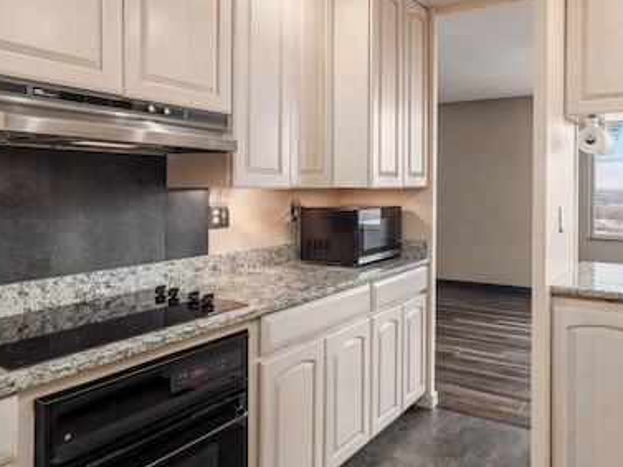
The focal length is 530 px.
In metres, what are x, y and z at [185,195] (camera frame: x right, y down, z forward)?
(-0.54, -0.17, 2.40)

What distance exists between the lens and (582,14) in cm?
207

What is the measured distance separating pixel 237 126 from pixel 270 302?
0.71 meters

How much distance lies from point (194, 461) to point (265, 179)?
1066 millimetres

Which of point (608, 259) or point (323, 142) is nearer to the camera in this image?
point (323, 142)

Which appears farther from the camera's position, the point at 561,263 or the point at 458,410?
the point at 458,410

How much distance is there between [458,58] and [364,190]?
6.24 feet

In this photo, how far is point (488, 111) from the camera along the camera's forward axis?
6.22 meters

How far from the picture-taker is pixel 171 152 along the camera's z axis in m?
2.21

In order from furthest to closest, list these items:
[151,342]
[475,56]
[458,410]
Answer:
[475,56] > [458,410] > [151,342]

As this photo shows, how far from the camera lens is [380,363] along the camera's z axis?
8.70 feet

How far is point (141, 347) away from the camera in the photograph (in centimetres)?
158

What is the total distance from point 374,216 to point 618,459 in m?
1.51

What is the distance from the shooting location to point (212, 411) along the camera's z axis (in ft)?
5.90

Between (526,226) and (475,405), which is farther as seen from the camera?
(526,226)

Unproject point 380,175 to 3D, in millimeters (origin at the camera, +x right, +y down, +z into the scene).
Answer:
(356, -295, 2642)

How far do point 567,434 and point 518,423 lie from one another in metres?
0.84

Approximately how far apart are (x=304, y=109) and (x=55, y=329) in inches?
53.5

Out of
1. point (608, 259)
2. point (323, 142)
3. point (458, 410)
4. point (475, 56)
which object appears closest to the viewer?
point (323, 142)

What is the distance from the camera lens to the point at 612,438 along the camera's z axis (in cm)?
199

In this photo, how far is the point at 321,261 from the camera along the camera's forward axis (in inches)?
110

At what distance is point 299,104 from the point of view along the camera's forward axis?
2454mm

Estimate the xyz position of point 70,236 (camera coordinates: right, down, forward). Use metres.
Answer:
(-0.84, 0.00, 2.02)
